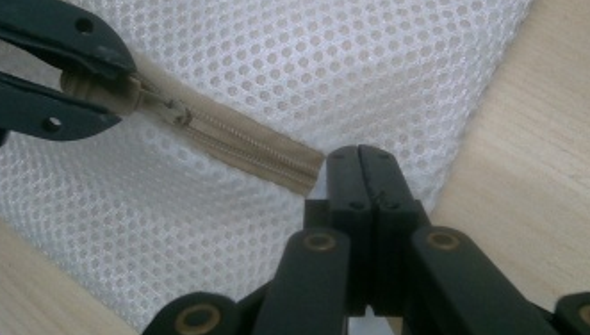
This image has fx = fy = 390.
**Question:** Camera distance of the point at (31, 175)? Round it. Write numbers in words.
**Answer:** Fourteen centimetres

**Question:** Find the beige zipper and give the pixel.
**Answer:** (243, 143)

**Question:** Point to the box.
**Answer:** Box not visible

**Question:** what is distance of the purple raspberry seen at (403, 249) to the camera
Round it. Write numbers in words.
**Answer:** No purple raspberry in view

